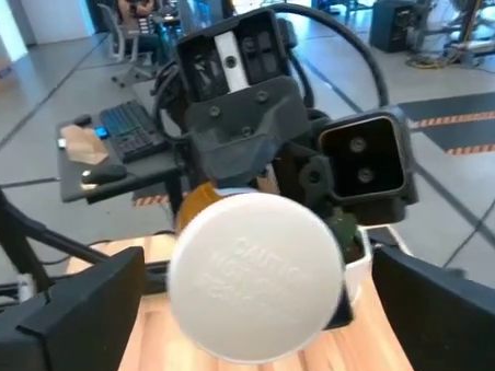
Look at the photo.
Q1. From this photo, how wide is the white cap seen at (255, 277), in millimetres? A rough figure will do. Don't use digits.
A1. Forty-five millimetres

